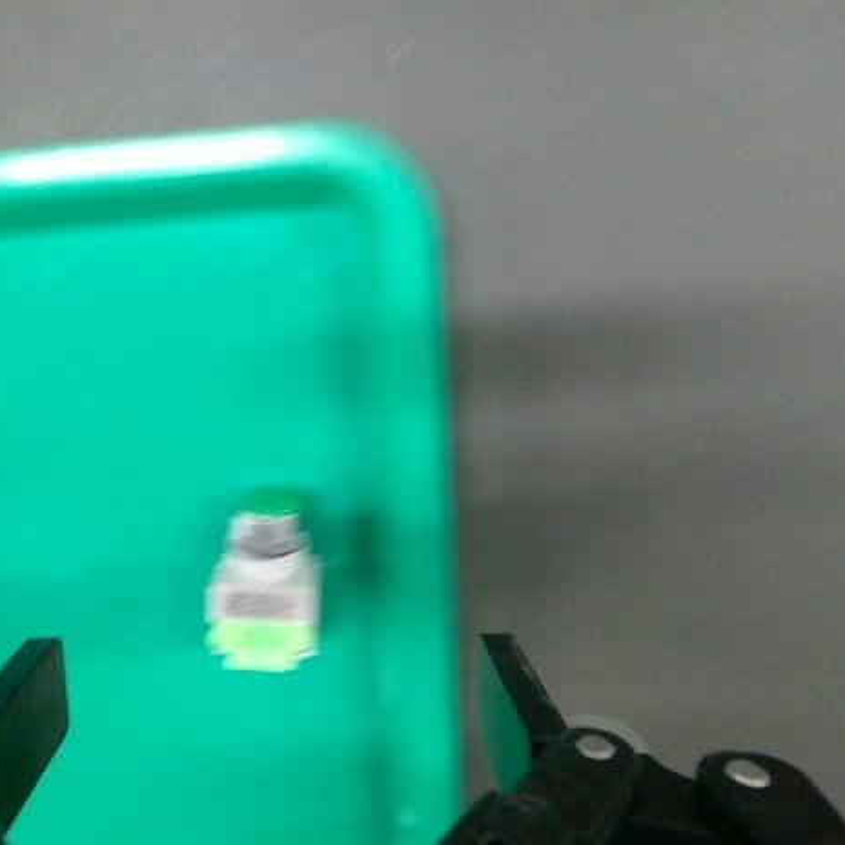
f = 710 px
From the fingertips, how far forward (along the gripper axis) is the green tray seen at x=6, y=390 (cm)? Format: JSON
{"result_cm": 11.3}

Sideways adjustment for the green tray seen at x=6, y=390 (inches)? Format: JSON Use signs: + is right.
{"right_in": -4.3}

